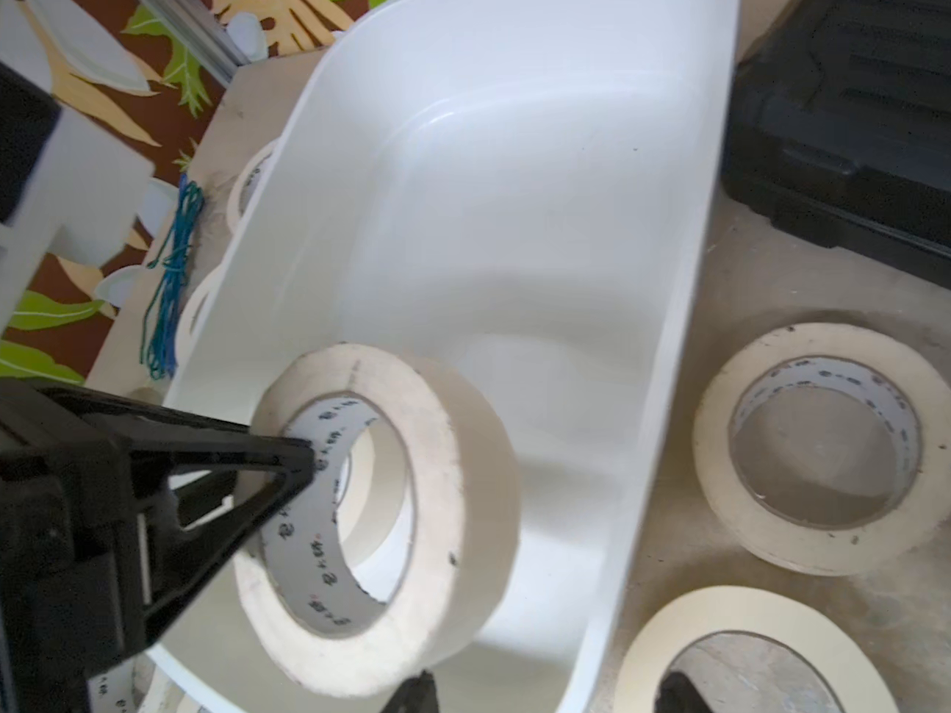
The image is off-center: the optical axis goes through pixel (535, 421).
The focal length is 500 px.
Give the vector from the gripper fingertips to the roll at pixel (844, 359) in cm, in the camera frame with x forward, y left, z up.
(14.8, -14.9, 7.9)
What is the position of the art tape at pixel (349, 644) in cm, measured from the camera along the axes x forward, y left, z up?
(16.8, 6.5, -7.1)
